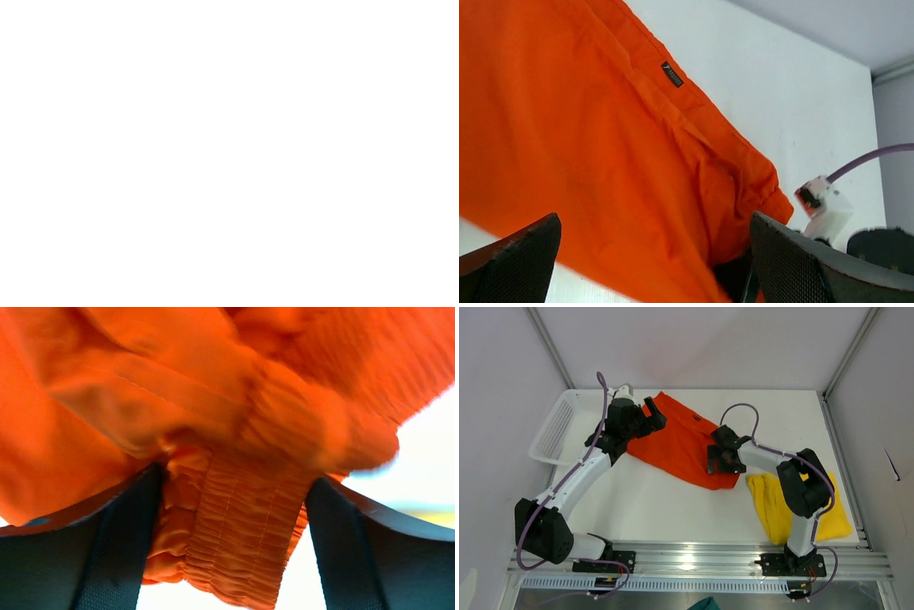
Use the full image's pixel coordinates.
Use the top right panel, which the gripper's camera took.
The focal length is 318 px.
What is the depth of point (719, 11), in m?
0.51
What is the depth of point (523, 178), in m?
0.32
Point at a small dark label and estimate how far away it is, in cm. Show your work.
Pixel: (672, 73)
Opposite edges: (662, 63), (680, 86)
Apparent span = √((680 − 662)² + (86 − 63)²) = 29 px
Real span ≈ 3.9 cm
Depth = focal length × real span / apparent span = 318 × 3.9 / 29 = 42.8 cm
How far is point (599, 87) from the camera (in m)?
0.38
